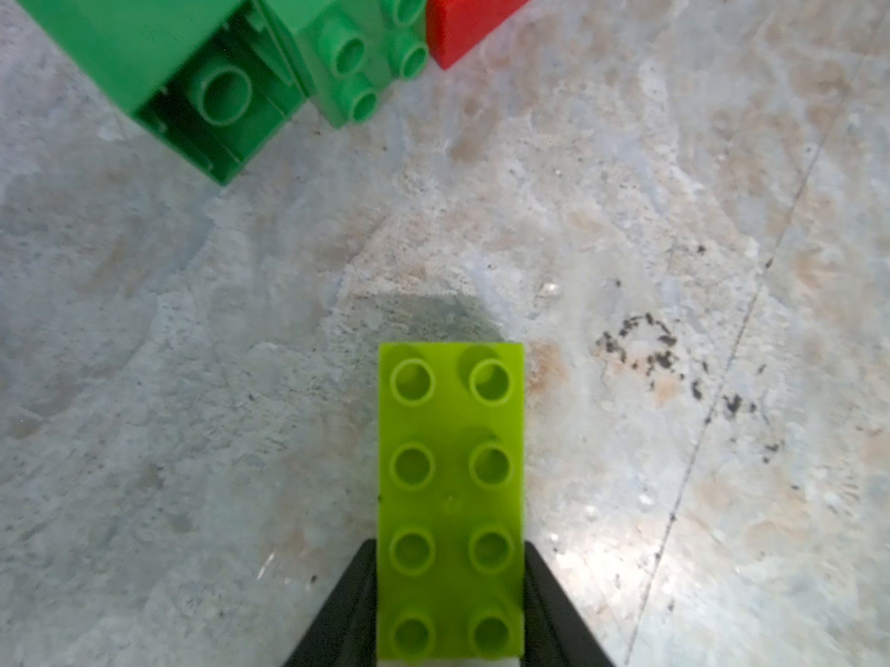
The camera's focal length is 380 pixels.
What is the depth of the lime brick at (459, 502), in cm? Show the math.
True size ≈ 3.0 cm
Opposite edges: (378, 502), (524, 502)
Size in the image = 524 − 378 = 146 px
Distance = focal length × true size ÷ size in the image = 380 × 3.0 ÷ 146 = 7.8 cm
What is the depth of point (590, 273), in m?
0.101
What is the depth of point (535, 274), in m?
0.101
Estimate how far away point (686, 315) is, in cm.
10.2
